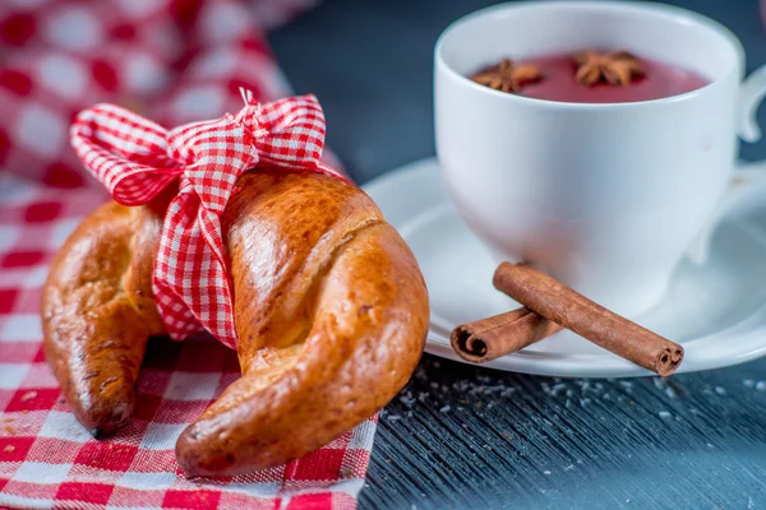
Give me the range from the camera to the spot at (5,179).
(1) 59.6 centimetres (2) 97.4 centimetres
(1) 59.6 centimetres
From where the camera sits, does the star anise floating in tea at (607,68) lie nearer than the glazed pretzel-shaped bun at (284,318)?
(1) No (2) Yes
(1) No
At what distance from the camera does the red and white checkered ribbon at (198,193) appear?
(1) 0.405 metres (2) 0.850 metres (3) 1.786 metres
(1) 0.405 metres
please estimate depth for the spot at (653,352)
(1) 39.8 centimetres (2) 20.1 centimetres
(1) 39.8 centimetres
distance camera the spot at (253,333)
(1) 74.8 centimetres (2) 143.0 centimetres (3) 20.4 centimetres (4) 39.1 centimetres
(4) 39.1 centimetres
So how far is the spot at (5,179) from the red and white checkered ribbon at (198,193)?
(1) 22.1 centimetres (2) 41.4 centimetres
(1) 22.1 centimetres
